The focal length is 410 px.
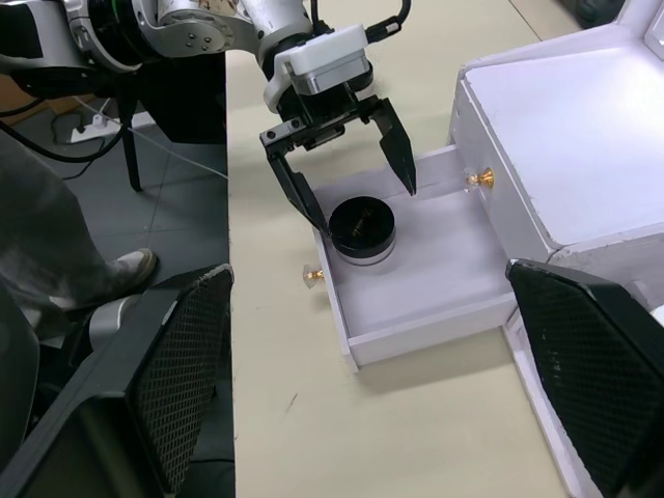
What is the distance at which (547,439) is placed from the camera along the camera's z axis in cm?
26.6

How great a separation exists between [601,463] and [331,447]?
237 mm

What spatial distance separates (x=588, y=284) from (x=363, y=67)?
0.643 ft

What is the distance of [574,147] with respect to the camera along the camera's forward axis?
24.4 cm

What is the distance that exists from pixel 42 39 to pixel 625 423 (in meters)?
0.40

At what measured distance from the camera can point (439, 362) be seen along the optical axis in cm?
30.4

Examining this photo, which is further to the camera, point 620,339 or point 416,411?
point 416,411

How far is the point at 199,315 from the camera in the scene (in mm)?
78

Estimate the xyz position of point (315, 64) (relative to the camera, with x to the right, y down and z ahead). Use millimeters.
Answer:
(-9, -97, 222)

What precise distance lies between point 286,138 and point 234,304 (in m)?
0.14

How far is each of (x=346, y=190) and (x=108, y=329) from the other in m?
0.30

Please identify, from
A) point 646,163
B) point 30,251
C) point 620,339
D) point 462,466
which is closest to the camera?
point 620,339

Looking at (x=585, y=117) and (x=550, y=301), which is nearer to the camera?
(x=550, y=301)

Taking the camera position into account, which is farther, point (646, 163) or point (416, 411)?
point (416, 411)

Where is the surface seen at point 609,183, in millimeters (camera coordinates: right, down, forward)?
(155, -34, 227)

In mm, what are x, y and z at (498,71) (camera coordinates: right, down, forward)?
(117, -122, 288)

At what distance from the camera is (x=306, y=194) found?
1.001 feet

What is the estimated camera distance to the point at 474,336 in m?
0.31

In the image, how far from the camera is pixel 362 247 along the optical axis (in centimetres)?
31.2

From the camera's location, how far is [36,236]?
809 millimetres

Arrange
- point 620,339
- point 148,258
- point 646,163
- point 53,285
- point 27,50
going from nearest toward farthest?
point 620,339
point 646,163
point 27,50
point 53,285
point 148,258

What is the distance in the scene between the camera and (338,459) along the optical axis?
0.28m

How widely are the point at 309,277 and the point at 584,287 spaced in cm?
24.8
